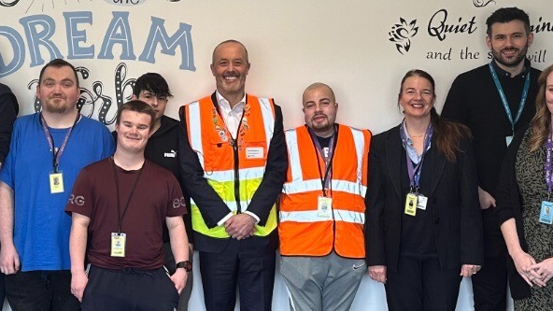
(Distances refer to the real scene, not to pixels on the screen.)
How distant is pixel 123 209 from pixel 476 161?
173 centimetres

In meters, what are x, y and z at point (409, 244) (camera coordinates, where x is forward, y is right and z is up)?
(3.72, 0.60, -0.41)

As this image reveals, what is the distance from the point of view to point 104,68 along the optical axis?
390cm

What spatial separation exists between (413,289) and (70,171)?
1.68 m

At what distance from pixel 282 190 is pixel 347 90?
0.71m

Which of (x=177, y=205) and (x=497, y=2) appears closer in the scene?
(x=177, y=205)

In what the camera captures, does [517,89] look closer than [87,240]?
No

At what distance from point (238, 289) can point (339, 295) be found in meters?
0.48

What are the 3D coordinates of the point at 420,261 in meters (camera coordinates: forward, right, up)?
(3.75, 0.65, -0.49)

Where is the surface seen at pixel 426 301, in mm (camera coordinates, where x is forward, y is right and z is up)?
(3768, 678, -675)

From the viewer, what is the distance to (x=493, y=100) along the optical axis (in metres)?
3.98

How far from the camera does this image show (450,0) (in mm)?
4211

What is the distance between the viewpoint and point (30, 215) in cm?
344

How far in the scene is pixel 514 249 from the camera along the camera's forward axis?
3.52m

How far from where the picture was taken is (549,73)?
351 cm

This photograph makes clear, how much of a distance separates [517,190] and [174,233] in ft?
4.89

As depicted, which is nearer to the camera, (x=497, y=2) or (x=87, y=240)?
(x=87, y=240)

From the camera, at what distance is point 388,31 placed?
4.16 metres

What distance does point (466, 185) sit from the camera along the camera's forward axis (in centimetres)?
371

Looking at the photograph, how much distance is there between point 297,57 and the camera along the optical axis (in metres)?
4.08

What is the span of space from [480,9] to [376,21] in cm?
54
